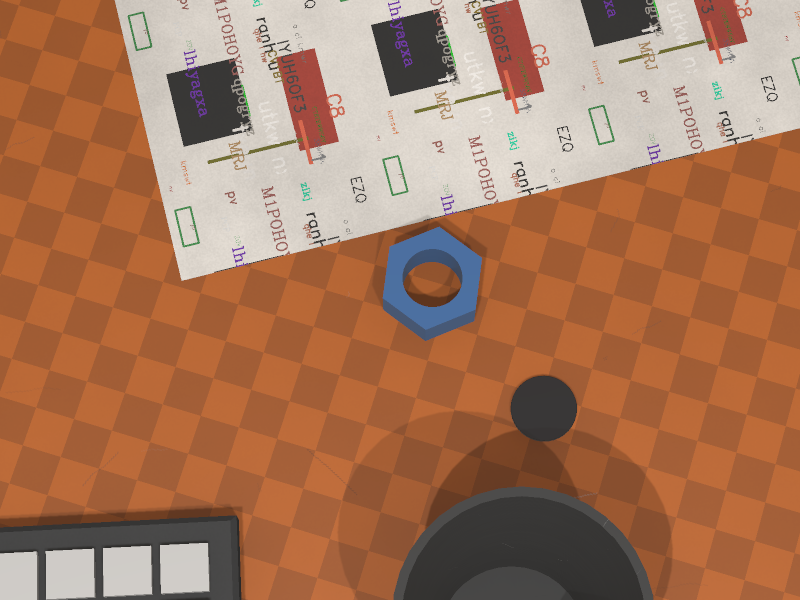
Q1. What is the distance between the camera and the nut near [422, 253]?
A1. The nut near [422, 253] sits about 750mm away.

Q2. The coin near [543, 408] — depth?
A2. 748mm from the camera.

Q3. Quick one: depth of point [560, 117]?
A3. About 776mm from the camera.

Q4. Point [434, 440]: more than 400mm from the lens or not? Return a boolean.
A4. true

Q5. Depth to point [306, 99], please.
A5. Somewhere near 778mm.

Q6. How far off is the coin near [543, 408] from the nut near [422, 253]?
A6. 68mm

Q7. Estimate depth: point [197, 228].
A7. 766mm from the camera.

Q8. How far is point [306, 99] to point [560, 117]?
A8. It comes to 91mm.

